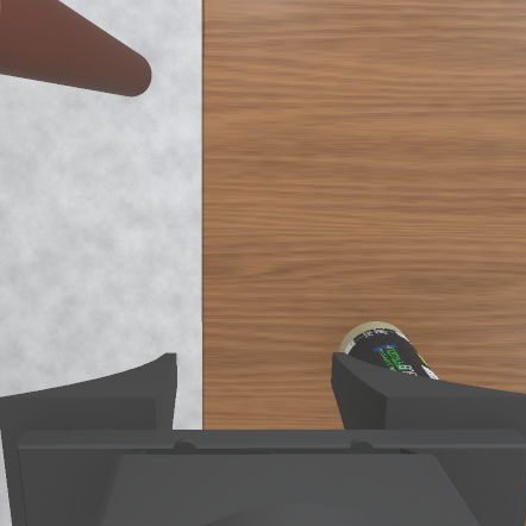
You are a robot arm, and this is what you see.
Depth to point (x=251, y=359), please. Use centimetres.
Answer:
I'd say 46.0 cm.
Which way is point (x=26, y=0) from the fingertips, left or right, and how far in centimetres?
Answer:
It comes to 16.8 cm left.
What is the projected distance from the fingertips to point (x=26, y=0) along the approach direction in centimetres?
Answer:
31.5 cm along the approach axis.
Point (x=26, y=0): does the gripper go up or down in its camera picture to point straight at it?
Answer:
It has to go up to point at point (x=26, y=0).
